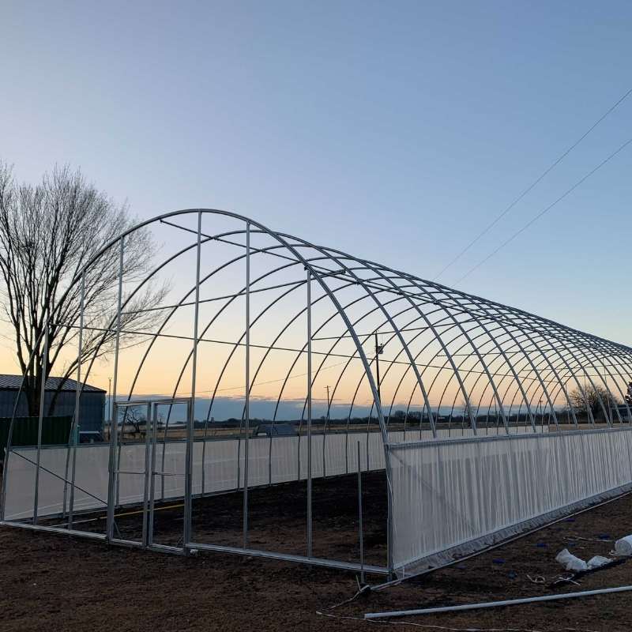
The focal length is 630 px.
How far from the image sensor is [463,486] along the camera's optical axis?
432 inches

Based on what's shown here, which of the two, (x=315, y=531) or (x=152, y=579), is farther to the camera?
(x=315, y=531)

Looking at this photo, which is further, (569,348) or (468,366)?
(468,366)

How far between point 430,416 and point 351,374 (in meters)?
11.8

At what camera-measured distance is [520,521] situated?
1261 centimetres

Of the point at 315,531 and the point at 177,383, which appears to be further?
the point at 177,383

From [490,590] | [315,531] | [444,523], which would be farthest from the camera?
[315,531]

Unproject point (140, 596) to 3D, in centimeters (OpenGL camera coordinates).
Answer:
(-240, -382, -855)

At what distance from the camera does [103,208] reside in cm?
2592

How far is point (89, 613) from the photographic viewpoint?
7.86 metres

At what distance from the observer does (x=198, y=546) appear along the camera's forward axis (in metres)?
11.1

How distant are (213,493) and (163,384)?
152 inches

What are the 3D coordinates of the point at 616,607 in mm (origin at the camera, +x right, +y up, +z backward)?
(3585, -3472, -7484)

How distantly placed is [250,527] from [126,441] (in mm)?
5016

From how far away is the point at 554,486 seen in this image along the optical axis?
14.5 metres

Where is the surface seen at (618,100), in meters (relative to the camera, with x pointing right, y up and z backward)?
(7.70, 5.48, -15.98)

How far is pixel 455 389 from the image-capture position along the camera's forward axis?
96.8ft

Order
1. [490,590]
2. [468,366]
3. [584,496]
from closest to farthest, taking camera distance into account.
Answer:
[490,590] → [584,496] → [468,366]

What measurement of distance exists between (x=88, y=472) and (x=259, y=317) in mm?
5943

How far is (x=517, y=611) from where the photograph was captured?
291 inches

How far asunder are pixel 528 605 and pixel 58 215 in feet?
74.6

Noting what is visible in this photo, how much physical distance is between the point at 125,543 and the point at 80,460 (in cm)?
437

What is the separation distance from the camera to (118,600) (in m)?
8.40
